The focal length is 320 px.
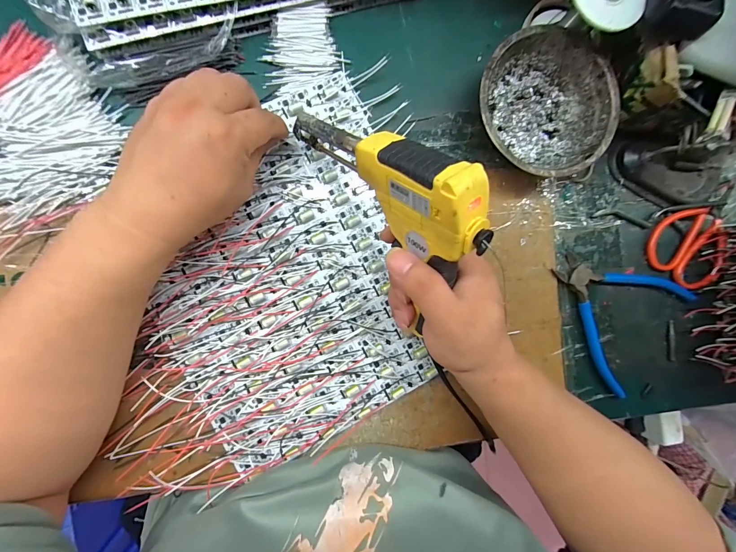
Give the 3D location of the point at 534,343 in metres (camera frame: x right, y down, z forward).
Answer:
(0.166, 0.067, 0.318)

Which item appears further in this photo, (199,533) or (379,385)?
(379,385)

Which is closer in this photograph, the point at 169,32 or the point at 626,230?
the point at 169,32

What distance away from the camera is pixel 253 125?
8.49 inches

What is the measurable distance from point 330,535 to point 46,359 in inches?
8.75

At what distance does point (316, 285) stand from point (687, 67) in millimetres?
361

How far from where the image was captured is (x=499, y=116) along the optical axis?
0.970 ft

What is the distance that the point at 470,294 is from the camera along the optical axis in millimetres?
209

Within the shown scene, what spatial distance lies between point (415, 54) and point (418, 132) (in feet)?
0.238

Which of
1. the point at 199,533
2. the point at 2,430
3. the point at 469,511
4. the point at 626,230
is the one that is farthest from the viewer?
the point at 626,230

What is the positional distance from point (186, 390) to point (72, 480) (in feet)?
0.296

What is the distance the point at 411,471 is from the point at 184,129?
29.6 cm

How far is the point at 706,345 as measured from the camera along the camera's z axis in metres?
0.322

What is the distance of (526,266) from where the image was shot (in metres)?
0.316

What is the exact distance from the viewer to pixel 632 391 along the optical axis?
0.326 m

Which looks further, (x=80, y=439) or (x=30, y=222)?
(x=30, y=222)

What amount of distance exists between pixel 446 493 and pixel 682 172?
0.388 metres

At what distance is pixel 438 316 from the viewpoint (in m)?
0.196

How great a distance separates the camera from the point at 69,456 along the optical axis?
22.1cm

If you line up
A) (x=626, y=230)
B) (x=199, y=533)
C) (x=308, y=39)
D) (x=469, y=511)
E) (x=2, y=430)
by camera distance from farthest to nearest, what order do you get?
(x=626, y=230) > (x=308, y=39) > (x=469, y=511) > (x=199, y=533) > (x=2, y=430)

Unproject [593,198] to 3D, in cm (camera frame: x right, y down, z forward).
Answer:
(23.0, -7.9, 32.7)

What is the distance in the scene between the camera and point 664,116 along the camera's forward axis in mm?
289

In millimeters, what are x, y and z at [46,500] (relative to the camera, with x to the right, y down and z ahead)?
(-220, 154, 220)
